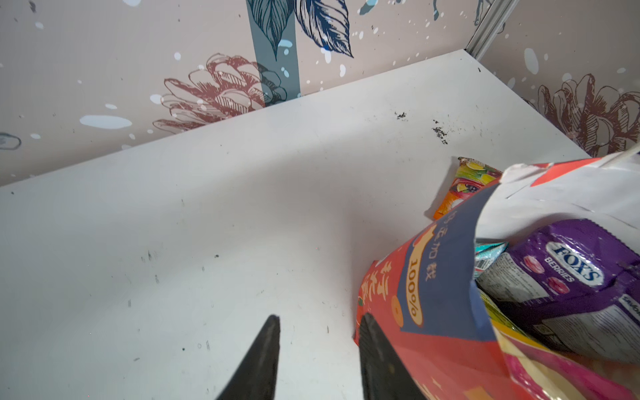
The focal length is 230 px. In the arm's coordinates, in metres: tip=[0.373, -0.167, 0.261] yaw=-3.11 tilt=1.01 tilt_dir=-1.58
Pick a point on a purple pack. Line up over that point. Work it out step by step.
Purple pack: pixel (571, 277)
Spot straight below the gripper: (304, 336)
Gap right in the image ~ 0.229 m
Gap up in the image ~ 0.037 m
Image right, in the arm's axes = (cos(yaw), sin(yaw)) = (cos(-3.11), sin(-3.11)) = (-1.000, -0.032)
Image up, in the arm's axes = (-sin(yaw), cos(yaw)) = (0.032, -1.000)
Move = gap right * image right + gap up * image up = 0.229 * (-1.000, -0.032) + 0.037 * (0.032, -1.000) = (-0.228, -0.044) m
Target = tip + move = (0.373, -0.167) + (-0.228, -0.044) = (0.145, -0.211) m
Length of the move = sqrt((-0.228)**2 + (-0.044)**2) = 0.232 m
Already lined up (within 0.02 m)? 0.232 >= 0.02, so no
